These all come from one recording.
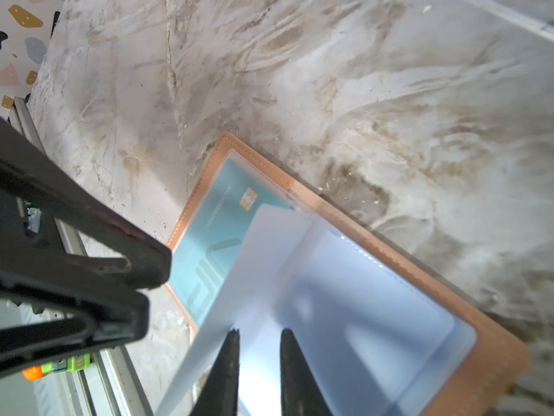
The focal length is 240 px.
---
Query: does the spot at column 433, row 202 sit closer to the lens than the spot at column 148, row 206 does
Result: Yes.
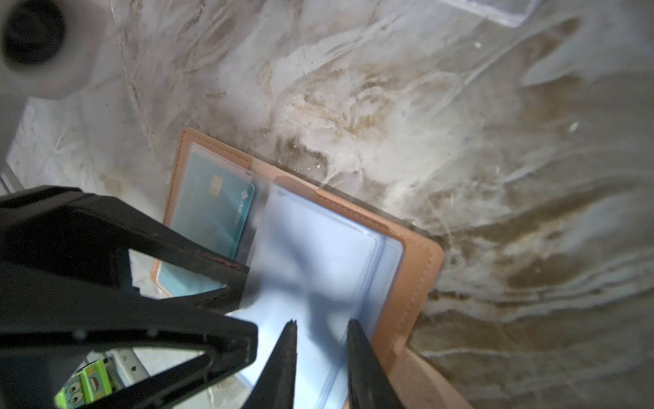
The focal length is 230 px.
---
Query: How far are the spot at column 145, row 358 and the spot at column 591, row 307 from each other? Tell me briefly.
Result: Around 258 millimeters.
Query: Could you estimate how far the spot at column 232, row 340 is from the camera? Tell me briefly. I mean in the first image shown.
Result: Close to 86 millimeters.
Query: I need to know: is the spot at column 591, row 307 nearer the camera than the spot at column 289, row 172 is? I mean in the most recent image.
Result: Yes.
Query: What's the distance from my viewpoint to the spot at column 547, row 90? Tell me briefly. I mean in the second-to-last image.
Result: Approximately 91 millimeters.
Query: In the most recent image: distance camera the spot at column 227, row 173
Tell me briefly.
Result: Its depth is about 129 millimeters.
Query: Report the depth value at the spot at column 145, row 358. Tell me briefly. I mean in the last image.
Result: Its depth is about 177 millimeters.
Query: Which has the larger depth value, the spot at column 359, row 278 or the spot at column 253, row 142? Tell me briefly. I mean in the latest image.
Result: The spot at column 253, row 142 is the more distant one.
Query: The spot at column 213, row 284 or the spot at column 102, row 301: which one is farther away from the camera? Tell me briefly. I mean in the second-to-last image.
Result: It would be the spot at column 213, row 284.
